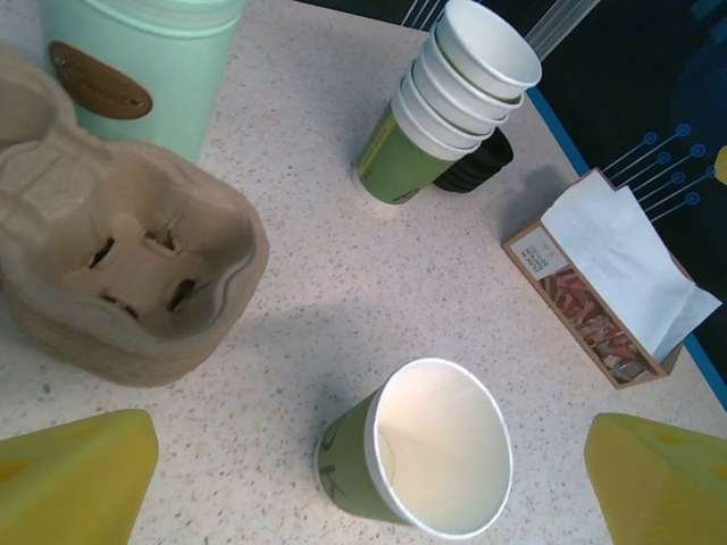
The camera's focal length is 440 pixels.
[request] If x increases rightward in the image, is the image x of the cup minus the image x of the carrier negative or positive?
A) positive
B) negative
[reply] A) positive
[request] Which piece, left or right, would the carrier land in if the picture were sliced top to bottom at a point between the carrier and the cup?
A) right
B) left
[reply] B) left
